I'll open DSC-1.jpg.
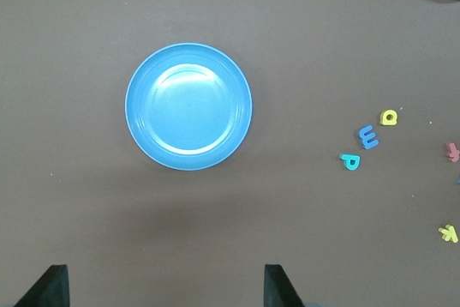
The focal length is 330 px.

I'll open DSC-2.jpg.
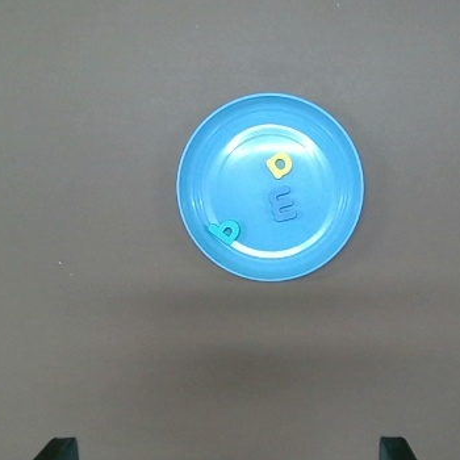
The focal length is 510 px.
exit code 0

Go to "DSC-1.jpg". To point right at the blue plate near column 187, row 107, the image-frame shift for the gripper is up.
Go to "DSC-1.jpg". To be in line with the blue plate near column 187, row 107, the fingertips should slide 0.9 cm right.
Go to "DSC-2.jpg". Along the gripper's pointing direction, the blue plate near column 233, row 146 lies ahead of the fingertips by 39.9 cm.
